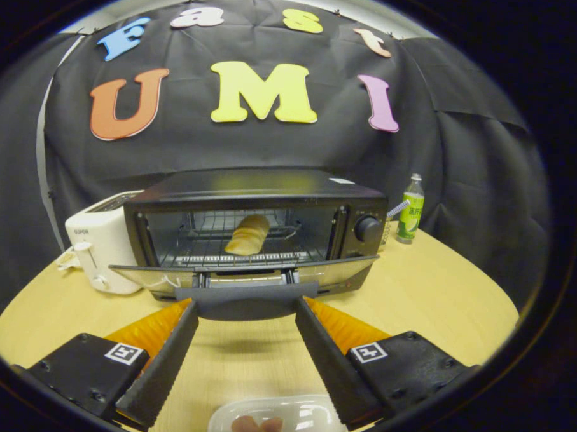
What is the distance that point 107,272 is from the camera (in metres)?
0.21

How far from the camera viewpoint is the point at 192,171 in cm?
55.3

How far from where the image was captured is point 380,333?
8.8 cm

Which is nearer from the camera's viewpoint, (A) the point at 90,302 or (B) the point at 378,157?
(A) the point at 90,302

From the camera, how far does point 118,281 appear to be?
0.22 metres

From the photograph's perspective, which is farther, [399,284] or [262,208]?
[399,284]

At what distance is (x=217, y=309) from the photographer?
0.13m

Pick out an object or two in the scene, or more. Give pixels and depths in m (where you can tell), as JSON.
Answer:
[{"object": "white pop-up toaster", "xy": [99, 246], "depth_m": 0.196}, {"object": "table", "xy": [440, 297]}, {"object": "dark door handle", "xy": [247, 301], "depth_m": 0.136}, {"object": "clear plastic tray", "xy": [310, 420]}, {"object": "green-labelled bottle", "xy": [411, 210], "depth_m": 0.478}, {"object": "black toaster oven", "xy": [252, 227]}]

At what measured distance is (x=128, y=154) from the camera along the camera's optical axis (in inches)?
18.84

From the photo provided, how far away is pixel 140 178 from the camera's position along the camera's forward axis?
1.668ft

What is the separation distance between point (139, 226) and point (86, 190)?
57.7 centimetres

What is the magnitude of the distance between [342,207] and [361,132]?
587mm

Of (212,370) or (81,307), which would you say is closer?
(212,370)

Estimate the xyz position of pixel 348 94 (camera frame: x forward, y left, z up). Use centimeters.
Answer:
(64.9, -26.0, 53.3)

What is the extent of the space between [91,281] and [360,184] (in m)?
0.81

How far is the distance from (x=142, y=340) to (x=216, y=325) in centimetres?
17.9

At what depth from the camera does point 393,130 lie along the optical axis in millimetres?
697

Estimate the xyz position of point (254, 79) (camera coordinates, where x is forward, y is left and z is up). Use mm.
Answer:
(560, 82, 542)
